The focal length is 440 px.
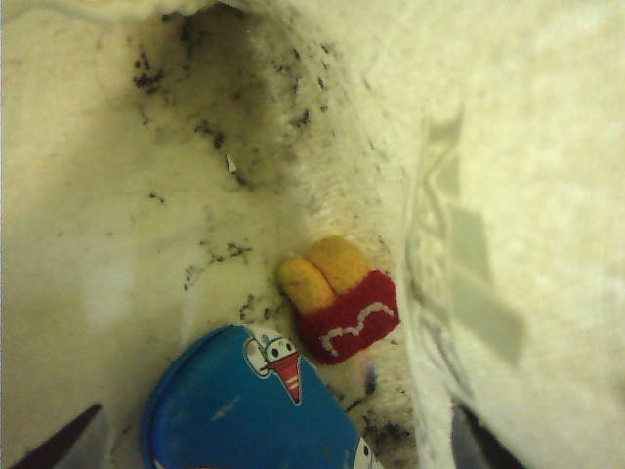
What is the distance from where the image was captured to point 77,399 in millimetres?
147

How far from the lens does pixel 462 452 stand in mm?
85

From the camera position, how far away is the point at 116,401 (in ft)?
0.508

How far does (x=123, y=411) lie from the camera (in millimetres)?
156
